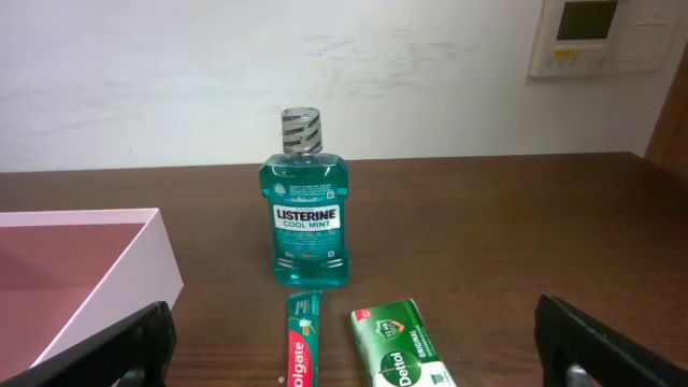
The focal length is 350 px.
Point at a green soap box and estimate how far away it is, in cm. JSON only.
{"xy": [401, 346], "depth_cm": 25.2}
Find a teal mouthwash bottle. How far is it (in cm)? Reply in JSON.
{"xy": [304, 215], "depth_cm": 30.2}
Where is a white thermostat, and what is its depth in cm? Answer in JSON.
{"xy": [602, 31], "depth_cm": 53.6}
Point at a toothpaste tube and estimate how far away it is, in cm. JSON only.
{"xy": [301, 343], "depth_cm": 27.1}
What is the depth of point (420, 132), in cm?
61.9
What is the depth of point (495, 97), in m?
0.593
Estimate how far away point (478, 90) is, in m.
0.586
